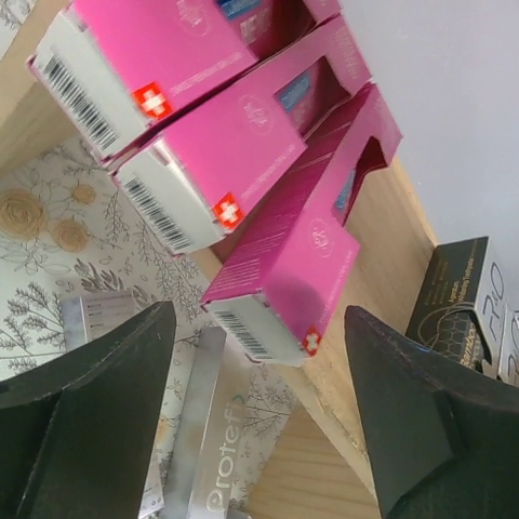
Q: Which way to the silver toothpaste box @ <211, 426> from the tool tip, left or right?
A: left
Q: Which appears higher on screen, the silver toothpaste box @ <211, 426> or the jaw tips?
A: the jaw tips
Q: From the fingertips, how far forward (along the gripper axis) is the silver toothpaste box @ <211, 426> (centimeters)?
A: 4.4
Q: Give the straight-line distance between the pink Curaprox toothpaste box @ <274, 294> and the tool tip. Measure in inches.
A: 0.5
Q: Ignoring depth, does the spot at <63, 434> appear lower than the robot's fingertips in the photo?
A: yes
